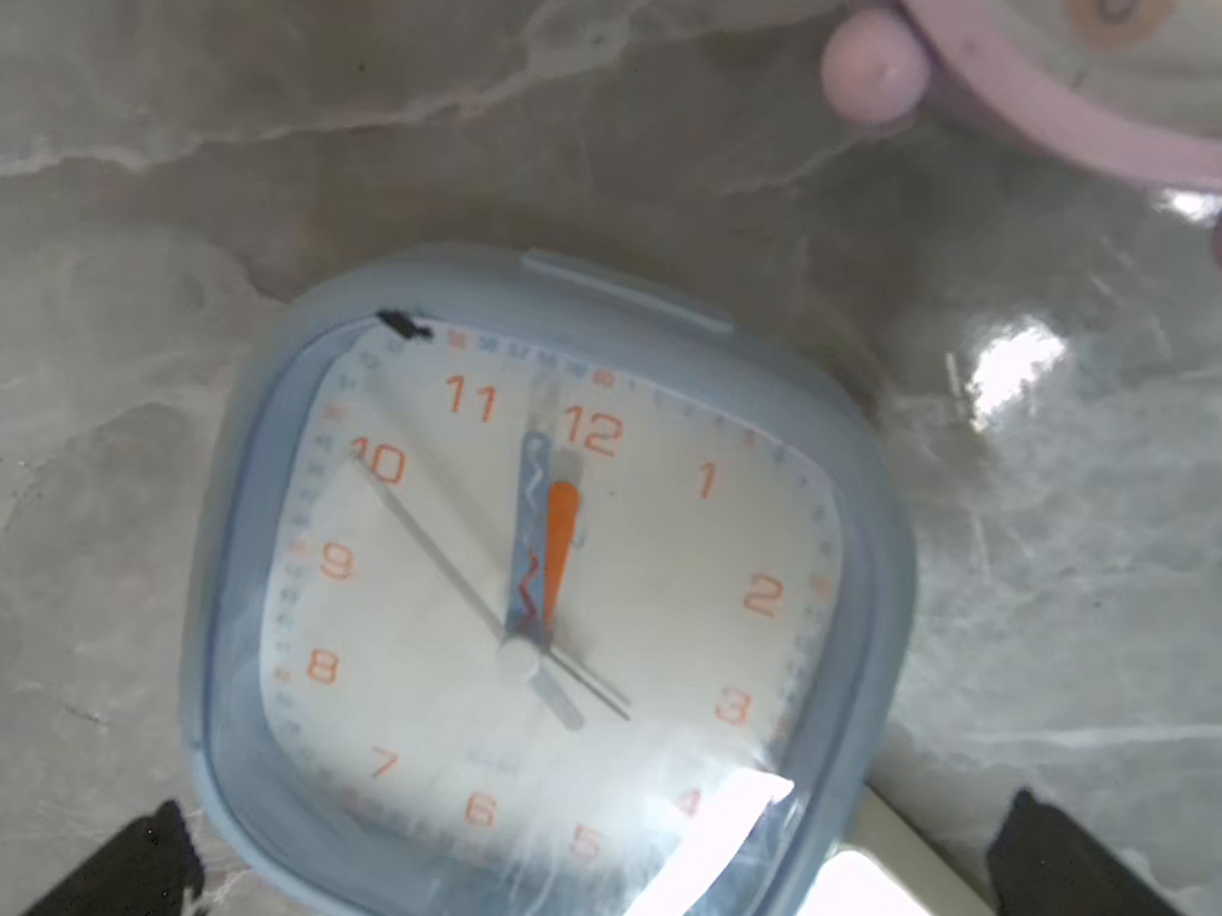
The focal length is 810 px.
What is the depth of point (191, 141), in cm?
13.6
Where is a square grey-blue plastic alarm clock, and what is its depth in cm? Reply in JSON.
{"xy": [551, 609], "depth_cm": 11.3}
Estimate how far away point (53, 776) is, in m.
0.197
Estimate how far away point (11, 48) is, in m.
0.136
